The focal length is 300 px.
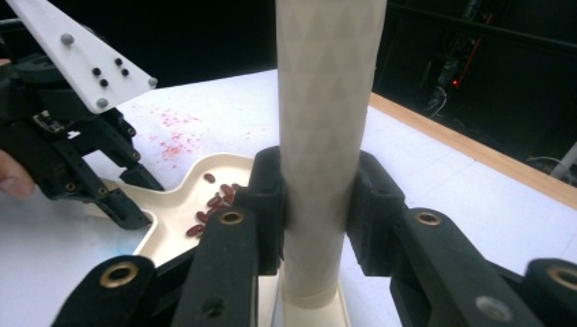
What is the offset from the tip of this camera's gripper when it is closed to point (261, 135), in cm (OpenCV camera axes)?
(-4.3, -4.3, 28.0)

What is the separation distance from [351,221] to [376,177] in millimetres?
17

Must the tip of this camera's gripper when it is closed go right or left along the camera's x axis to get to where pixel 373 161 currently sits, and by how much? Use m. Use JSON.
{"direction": "right", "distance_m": 0.018}

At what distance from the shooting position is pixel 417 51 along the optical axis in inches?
53.30

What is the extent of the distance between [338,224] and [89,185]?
0.639 feet

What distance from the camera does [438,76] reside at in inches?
65.93

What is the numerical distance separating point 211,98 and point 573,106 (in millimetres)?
1542

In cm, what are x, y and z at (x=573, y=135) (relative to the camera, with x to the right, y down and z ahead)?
(121.7, -11.8, 125.4)

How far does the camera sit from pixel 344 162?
81 millimetres

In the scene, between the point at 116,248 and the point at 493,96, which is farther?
the point at 493,96

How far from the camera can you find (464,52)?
1.676 m

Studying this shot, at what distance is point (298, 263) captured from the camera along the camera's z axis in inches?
4.21

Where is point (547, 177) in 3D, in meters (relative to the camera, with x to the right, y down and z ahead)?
(0.357, 0.020, 0.403)

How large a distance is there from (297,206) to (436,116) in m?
1.921

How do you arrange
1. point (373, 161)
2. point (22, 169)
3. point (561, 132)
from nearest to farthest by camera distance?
point (373, 161)
point (22, 169)
point (561, 132)

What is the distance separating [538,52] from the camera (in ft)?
2.825

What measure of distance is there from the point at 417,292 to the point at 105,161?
1.107 ft

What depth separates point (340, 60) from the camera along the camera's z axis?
0.065 m

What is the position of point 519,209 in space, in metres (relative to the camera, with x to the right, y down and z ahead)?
(0.250, 0.050, 0.318)

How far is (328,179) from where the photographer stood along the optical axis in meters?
0.083

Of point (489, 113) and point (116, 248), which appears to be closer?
point (116, 248)

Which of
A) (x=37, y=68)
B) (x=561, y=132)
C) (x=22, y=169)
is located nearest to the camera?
(x=37, y=68)

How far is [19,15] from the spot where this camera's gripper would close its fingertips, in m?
0.160

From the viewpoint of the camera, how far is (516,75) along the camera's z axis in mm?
1454

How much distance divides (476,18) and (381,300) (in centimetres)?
190.3

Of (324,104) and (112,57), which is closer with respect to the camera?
(324,104)

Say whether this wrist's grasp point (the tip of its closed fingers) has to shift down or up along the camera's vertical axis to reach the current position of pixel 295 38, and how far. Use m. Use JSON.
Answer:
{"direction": "up", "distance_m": 0.034}
